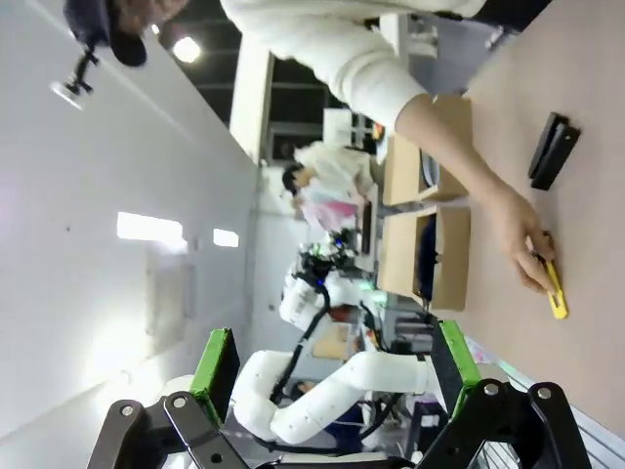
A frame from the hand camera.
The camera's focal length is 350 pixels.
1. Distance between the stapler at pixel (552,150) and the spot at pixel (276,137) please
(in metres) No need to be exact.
I'd say 5.36 m.
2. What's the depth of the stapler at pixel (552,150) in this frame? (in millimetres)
The camera is 418 mm from the stapler at pixel (552,150).
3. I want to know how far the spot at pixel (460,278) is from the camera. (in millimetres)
784 mm.
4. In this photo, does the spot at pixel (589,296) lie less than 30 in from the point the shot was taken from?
yes
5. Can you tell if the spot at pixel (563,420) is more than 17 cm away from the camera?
no
